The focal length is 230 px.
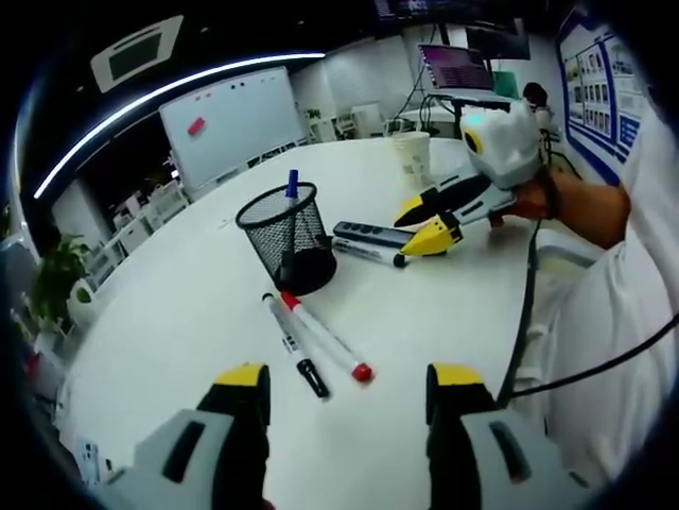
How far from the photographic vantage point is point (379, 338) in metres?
0.182

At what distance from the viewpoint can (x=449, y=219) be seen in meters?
0.211

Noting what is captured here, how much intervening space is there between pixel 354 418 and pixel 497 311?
0.150 m

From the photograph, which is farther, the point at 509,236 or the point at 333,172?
the point at 333,172

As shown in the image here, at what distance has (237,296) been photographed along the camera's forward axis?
0.878ft

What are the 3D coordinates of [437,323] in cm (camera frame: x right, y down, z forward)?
(7.7, 5.6, 17.8)

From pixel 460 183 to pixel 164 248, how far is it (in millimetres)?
760

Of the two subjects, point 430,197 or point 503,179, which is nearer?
point 503,179

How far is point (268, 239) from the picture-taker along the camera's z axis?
195 mm

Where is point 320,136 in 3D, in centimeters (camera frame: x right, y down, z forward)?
(-52.6, -233.8, 381.1)

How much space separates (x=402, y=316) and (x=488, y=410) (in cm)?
13.8

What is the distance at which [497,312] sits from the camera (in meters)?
0.166

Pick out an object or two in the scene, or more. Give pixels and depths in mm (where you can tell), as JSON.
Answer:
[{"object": "blue-capped marker", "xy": [292, 190], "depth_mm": 232}, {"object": "red-capped marker", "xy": [326, 339], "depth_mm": 178}, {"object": "mesh pen holder", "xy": [286, 239]}, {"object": "black-capped marker", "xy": [294, 349], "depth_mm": 176}, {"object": "table", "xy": [192, 308], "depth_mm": 269}, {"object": "whiteboard", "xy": [228, 122], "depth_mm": 1012}]

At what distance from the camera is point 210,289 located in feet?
0.965

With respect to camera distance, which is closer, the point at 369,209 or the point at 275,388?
the point at 275,388

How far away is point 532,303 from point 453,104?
3.086 ft

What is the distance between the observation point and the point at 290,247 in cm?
20.6

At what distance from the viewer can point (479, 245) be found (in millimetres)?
236
